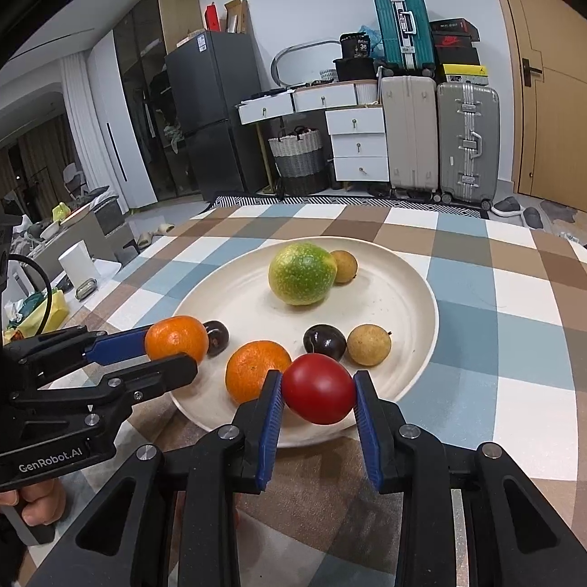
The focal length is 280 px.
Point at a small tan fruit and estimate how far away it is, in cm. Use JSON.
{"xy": [368, 343], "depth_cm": 15.8}
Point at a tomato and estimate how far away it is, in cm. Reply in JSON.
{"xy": [318, 388], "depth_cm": 10.5}
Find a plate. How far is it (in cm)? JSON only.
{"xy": [388, 294], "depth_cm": 21.5}
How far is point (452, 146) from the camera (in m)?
1.168
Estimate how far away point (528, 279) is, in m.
0.210
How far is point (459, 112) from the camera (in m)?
1.012
